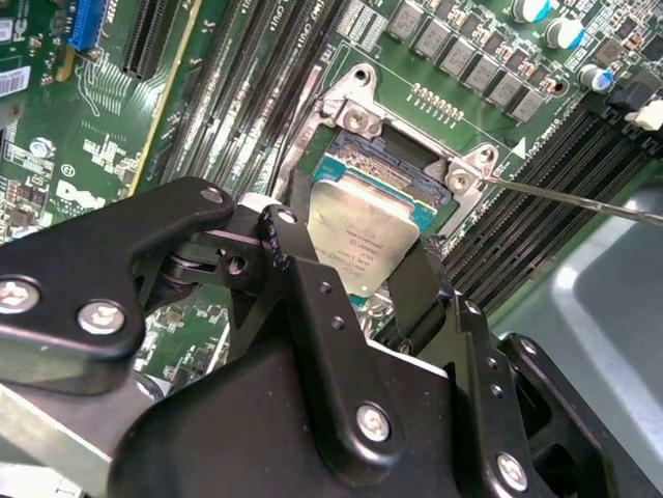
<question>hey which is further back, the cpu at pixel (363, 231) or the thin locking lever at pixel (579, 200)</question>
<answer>cpu</answer>
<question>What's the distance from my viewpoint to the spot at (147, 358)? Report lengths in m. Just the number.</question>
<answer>0.219</answer>
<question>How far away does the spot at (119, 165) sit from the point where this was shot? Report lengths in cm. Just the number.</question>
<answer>16.0</answer>
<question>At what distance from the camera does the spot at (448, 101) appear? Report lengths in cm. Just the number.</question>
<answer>14.6</answer>
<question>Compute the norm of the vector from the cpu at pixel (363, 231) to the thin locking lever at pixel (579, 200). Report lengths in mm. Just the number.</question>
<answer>67</answer>
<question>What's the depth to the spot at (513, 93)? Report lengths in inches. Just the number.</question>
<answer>5.4</answer>
